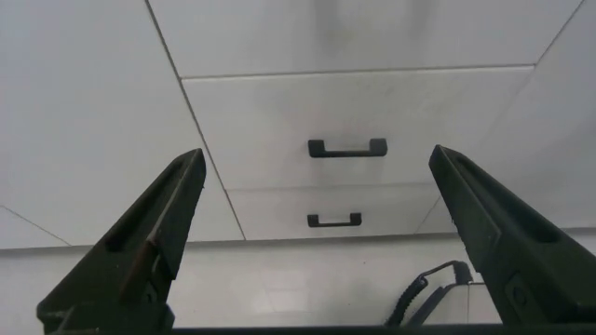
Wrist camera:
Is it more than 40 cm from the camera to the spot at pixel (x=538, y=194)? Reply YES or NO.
YES

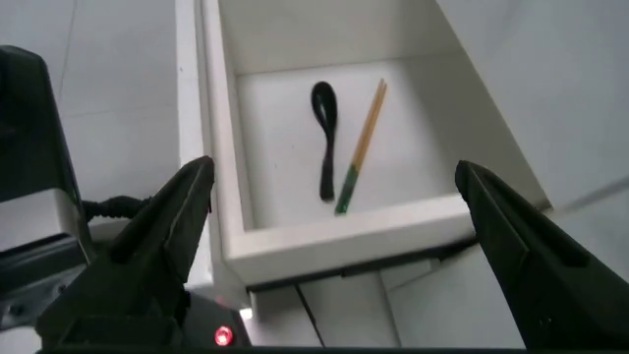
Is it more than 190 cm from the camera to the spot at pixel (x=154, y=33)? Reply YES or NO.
NO

